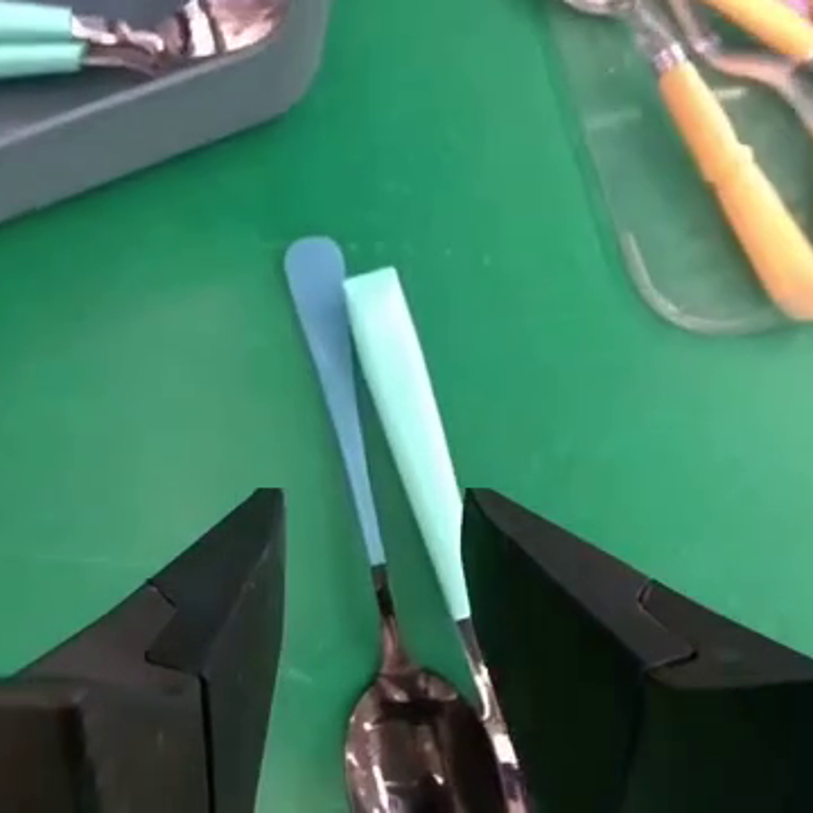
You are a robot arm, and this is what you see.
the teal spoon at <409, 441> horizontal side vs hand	right
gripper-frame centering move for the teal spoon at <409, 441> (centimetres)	right: 1.7 and down: 3.5
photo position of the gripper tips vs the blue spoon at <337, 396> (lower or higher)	lower
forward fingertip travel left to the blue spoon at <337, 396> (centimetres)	12.9
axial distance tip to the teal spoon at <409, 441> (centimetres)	11.2
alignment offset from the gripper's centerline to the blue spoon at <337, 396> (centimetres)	left: 0.5 and down: 2.7
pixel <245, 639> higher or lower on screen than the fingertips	lower
